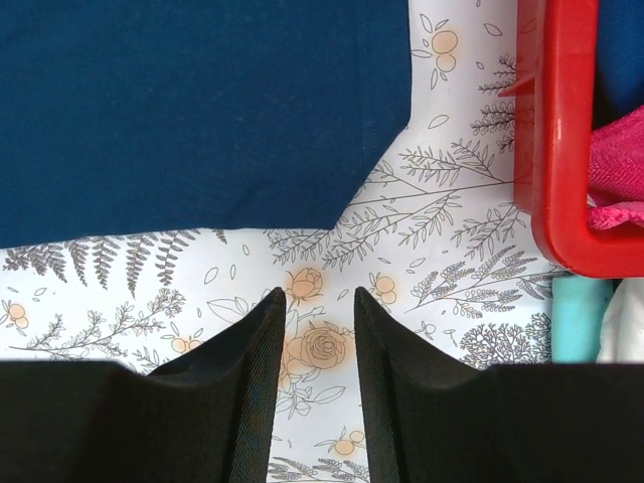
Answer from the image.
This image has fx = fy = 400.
### In terms of distance to the camera, which is greater: the point at [496, 137] or the point at [12, 302]?
point at [12, 302]

### Depth estimate for the point at [36, 325], please. In cm, please. Digits only.
24.4

### In this picture, how far from the camera is the teal cloth at [575, 323] (cm)? Digits only.
20.5

### Let me know whether the point at [368, 171] is farther from the camera than 50 centimetres.
no

### If I drew a straight line from the point at [496, 137] to the teal cloth at [575, 323], how long would it be (cm)? Digits only.
10.6

### How far from the camera would you say the point at [117, 175] is (cm)? Digits only.
22.1

### From where this photo was taken, how far away is the point at [74, 47] (cm)? Digits only.
21.1

